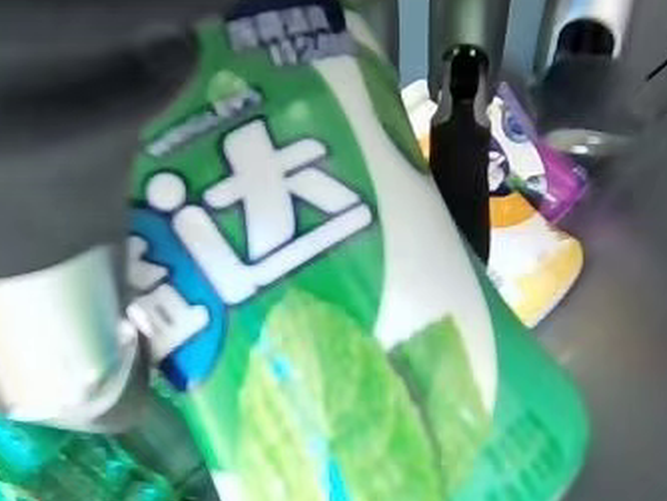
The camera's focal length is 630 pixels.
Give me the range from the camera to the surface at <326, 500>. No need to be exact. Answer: 8 centimetres
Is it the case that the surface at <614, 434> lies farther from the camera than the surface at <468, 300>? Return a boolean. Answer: true
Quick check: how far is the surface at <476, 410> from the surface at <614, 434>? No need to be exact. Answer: 10 centimetres
